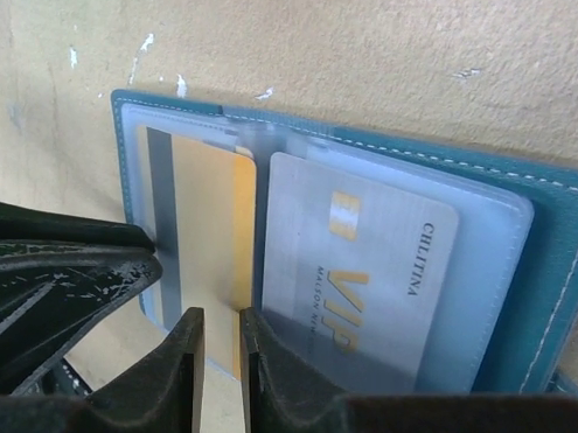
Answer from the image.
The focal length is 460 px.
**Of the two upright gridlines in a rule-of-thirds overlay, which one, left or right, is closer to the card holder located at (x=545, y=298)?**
Right.

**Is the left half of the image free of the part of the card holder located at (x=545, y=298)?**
Yes.

